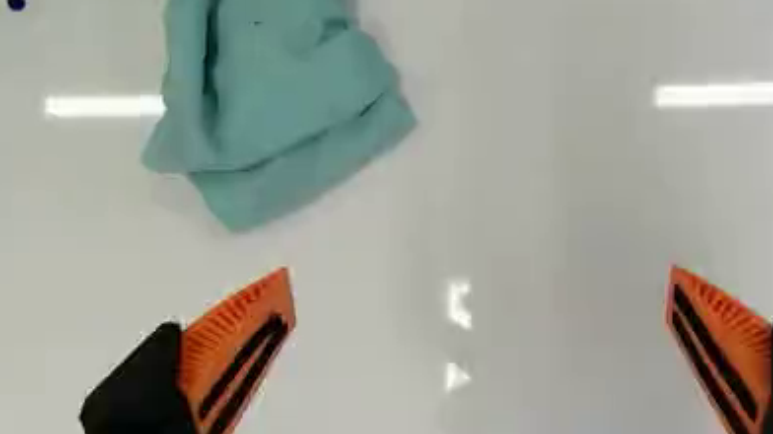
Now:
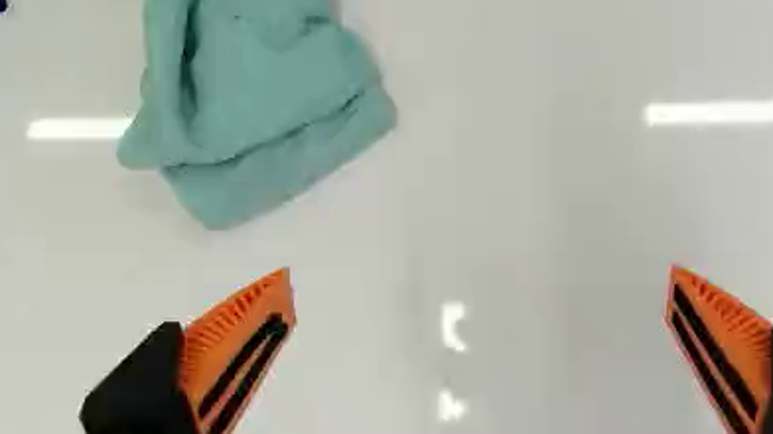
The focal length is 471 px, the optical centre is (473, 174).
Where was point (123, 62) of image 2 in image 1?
[142, 62]
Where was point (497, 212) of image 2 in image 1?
[514, 218]
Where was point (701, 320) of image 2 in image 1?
on the gripper
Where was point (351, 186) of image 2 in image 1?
[371, 190]
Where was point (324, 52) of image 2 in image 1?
[343, 58]
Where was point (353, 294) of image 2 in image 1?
[374, 297]
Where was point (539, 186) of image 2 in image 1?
[555, 193]
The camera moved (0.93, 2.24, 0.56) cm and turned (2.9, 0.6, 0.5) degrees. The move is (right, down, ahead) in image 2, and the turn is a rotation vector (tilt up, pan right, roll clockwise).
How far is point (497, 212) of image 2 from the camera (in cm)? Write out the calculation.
Match in image 1: (514, 218)
Lens distortion: small
Without the rotation = (514, 218) rotated by (-2.9, -0.6, -0.5) degrees = (510, 242)
Shift in y = 242 - 212 = 30 px
Pixels from centre = 242 - 174 = 68 px
Depth = (focal length × move down - pixels from centre × move ahead) / shift = (471 × 2.24 - 68 × 0.56) / 30 = (1055.04 - 38.08) / 30 = 1016.96 / 30 = 33.9 cm
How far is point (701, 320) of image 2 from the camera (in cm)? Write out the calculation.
Match in image 1: it moves with the camera, so can't triangulate
Depth ≈ 15.1 cm
